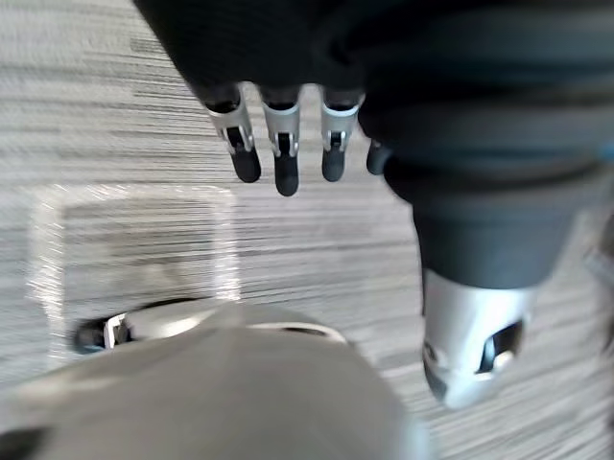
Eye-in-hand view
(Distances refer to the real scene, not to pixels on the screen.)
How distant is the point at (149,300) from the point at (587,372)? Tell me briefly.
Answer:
Best guess: 51.2in.
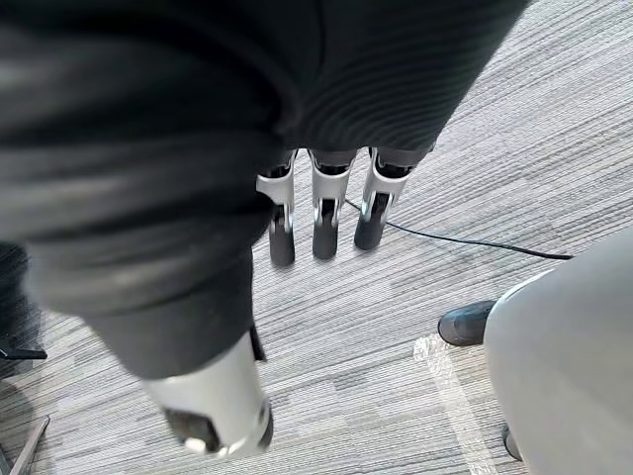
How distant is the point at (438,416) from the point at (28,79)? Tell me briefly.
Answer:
Best guess: 24.9in.
